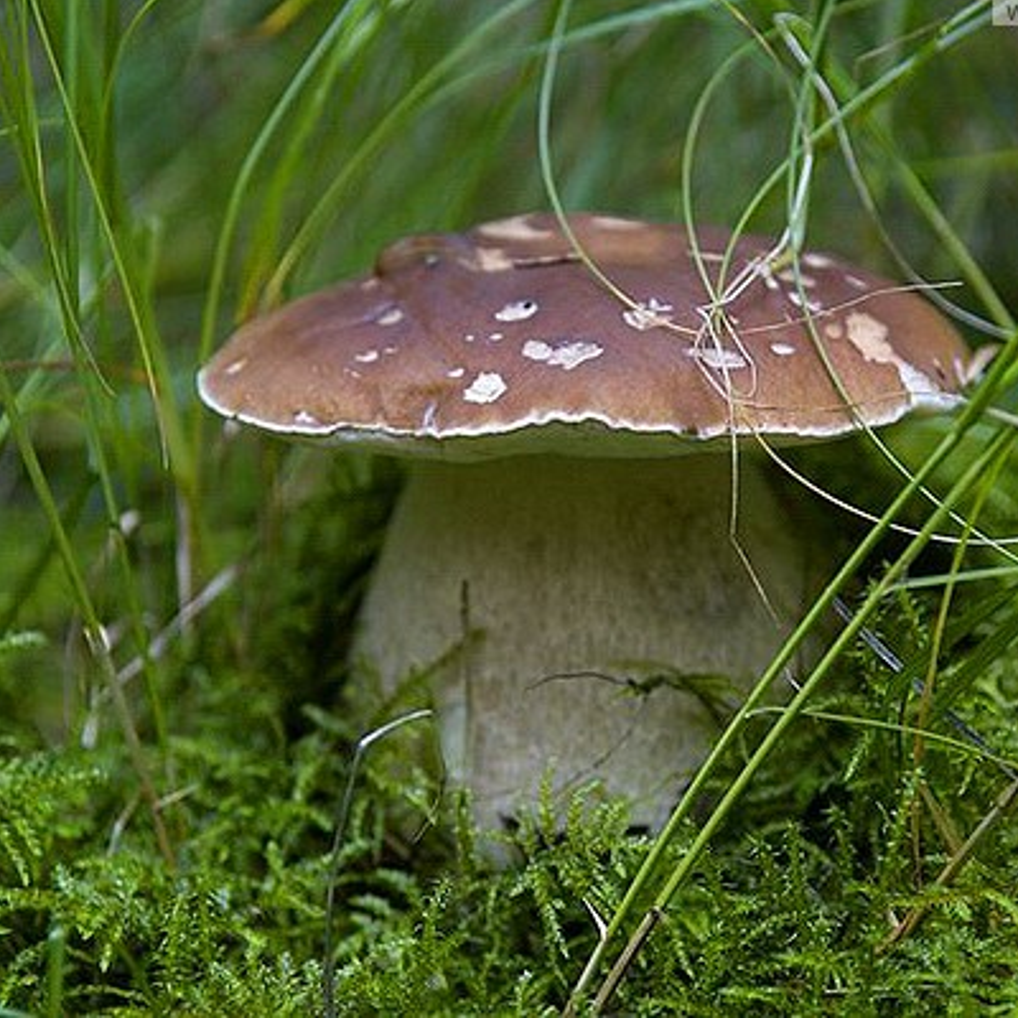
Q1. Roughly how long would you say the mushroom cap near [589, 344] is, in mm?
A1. Best guess, 110 mm.

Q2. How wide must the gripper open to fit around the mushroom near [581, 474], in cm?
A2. Approximately 10.1 cm.

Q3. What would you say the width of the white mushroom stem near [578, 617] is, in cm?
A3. My estimate is 7.3 cm.

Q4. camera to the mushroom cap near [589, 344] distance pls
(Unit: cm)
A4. Estimated at 29.3 cm.

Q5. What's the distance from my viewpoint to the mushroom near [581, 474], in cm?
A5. Estimated at 33.0 cm.

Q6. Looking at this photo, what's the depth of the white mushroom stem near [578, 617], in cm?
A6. I'd say 33.2 cm.

